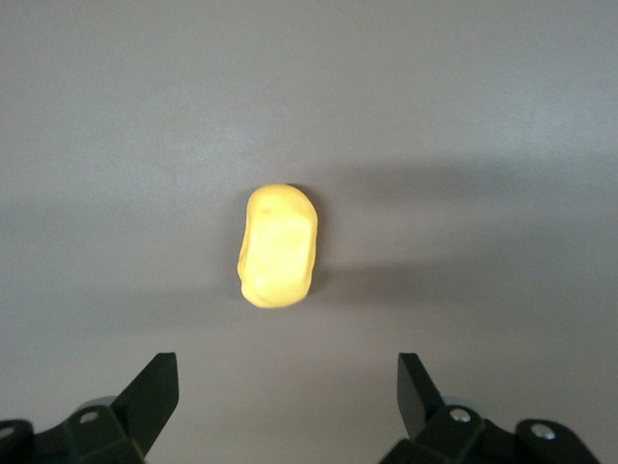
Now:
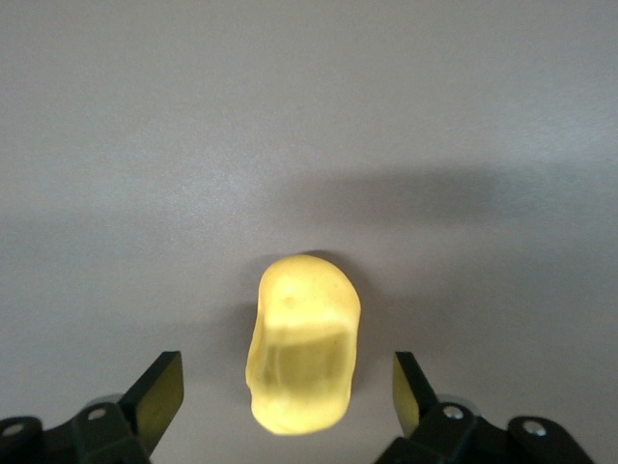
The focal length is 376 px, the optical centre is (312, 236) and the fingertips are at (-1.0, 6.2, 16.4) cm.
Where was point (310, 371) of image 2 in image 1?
[281, 257]
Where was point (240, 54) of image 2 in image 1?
[234, 39]
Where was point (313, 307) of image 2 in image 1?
[282, 215]
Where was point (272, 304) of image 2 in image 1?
[255, 213]
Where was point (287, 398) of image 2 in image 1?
[265, 278]
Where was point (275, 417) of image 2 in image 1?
[256, 290]
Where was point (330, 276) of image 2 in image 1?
[295, 196]
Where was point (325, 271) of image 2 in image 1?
[292, 192]
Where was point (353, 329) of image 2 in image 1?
[311, 231]
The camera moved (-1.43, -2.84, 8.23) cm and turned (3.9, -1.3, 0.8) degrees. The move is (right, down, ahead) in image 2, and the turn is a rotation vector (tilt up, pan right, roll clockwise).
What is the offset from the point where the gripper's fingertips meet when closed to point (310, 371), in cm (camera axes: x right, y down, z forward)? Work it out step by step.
In image 1: (281, 257)
Lens distortion: small
Corrected for the turn = (281, 257) rotated by (-3.9, 1.3, -0.8) degrees = (290, 283)
Shift in y = 283 - 371 = -88 px
Pixels from centre = 283 - 236 = 47 px
Depth = (focal length * move down - pixels from centre * move ahead) / shift = (376 * (-2.84) - 47 * 8.23) / (-88) = (-1067.84 - 386.81) / (-88) = -1454.65 / (-88) = 16.5 cm
Right of the camera = (x - centre x) * depth / focal length = (310 - 312) * 16.5 / 376 = -0.1 cm
Down from the camera = (y - centre y) * depth / focal length = (371 - 236) * 16.5 / 376 = 5.9 cm
From the fingertips = (right, down, depth) - fingertips = (-0.1, 5.9, 16.5) - (-1.0, 6.2, 16.4) = (0.9, -0.3, 0.1) cm
Would the fingertips close on that exact spot? yes
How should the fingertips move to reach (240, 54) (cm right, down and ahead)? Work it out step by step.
In image 1: (234, 39)
Lens distortion: small, but there's too little parallax to triangulate reliably
Estimated depth ≈ 20.5 cm
Right of the camera = (x - centre x) * depth / focal length = (240 - 312) * 20.5 / 376 = -3.9 cm
Down from the camera = (y - centre y) * depth / focal length = (54 - 236) * 20.5 / 376 = -9.9 cm
From the fingertips = (right, down, depth) - fingertips = (-3.9, -9.9, 20.5) - (-1.0, 6.2, 16.4) = (-2.9, -16.1, 4.1) cm
Would the fingertips close on that exact spot? no
